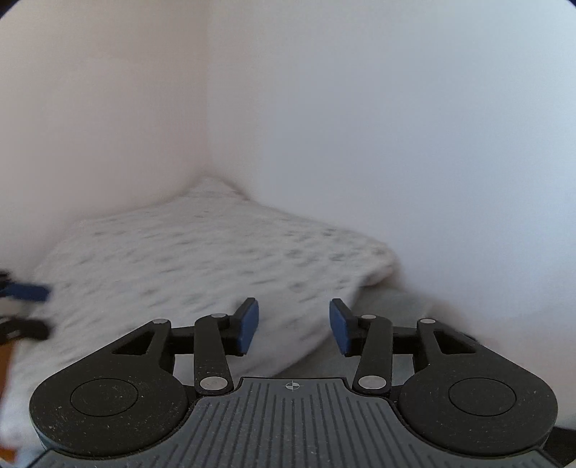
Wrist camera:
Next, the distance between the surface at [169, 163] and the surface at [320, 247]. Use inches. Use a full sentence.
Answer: The surface at [169, 163] and the surface at [320, 247] are 8 in apart.
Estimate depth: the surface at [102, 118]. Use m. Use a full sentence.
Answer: The depth of the surface at [102, 118] is 0.22 m.
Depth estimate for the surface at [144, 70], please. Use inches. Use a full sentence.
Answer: The estimated depth of the surface at [144, 70] from the camera is 9 in.
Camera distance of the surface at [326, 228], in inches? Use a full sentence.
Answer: Seen from the camera, the surface at [326, 228] lies at a depth of 8 in.
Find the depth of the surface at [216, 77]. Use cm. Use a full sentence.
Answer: Measured from the camera, the surface at [216, 77] is 26 cm away.
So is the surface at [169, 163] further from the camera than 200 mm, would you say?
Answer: Yes
